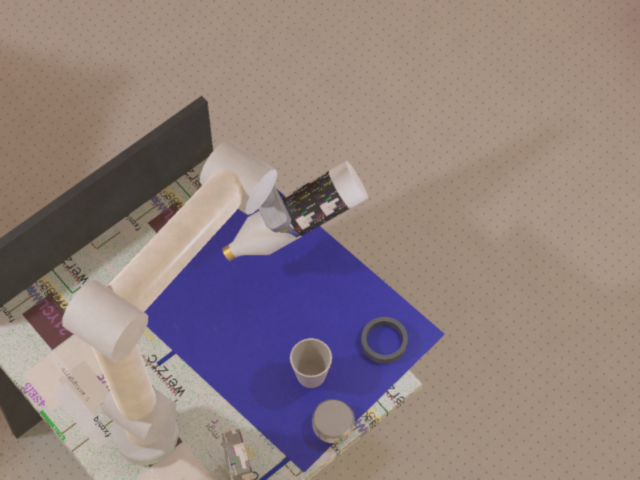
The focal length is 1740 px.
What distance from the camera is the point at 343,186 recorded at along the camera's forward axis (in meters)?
3.459

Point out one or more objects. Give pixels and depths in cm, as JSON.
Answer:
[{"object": "bottle", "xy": [302, 212], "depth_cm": 347.6}, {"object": "can", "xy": [333, 421], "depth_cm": 348.7}]

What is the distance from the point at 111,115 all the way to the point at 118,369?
1.653 meters

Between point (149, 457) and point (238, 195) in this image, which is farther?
point (149, 457)

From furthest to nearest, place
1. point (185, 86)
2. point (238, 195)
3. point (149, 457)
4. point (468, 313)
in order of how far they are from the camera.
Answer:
1. point (185, 86)
2. point (468, 313)
3. point (149, 457)
4. point (238, 195)

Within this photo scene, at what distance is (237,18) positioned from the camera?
474.2 cm

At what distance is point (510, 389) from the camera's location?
426.2cm

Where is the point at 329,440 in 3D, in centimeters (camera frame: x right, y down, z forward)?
(1.9, 40.3, 348.7)

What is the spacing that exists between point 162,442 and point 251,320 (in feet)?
1.084

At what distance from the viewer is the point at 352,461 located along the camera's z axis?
164.57 inches

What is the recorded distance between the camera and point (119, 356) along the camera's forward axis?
294.5 cm

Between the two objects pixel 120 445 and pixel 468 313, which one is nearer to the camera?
pixel 120 445

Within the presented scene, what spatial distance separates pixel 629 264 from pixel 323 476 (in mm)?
960

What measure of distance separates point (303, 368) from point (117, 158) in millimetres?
575

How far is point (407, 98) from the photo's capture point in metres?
4.629

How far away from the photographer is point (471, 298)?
4370 millimetres

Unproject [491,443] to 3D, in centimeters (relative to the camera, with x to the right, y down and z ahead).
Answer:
(41.5, 49.2, 420.0)

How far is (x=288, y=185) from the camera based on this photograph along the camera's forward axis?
14.808ft
